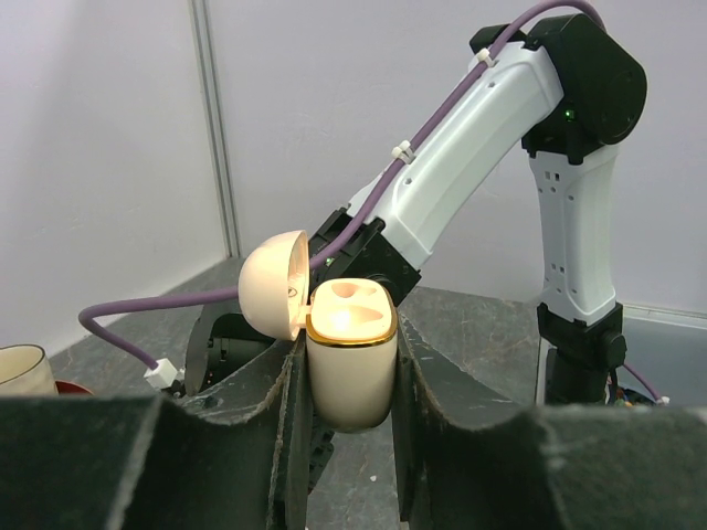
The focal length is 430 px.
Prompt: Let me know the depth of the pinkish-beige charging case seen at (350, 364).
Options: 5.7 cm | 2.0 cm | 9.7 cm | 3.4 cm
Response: 9.7 cm

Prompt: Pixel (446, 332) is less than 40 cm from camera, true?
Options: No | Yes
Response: No

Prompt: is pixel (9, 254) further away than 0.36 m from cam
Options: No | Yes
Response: Yes

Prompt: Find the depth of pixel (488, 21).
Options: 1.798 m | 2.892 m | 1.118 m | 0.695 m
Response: 0.695 m

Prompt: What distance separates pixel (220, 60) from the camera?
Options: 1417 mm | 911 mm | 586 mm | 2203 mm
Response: 911 mm

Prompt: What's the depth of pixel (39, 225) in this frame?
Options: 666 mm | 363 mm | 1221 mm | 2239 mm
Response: 666 mm

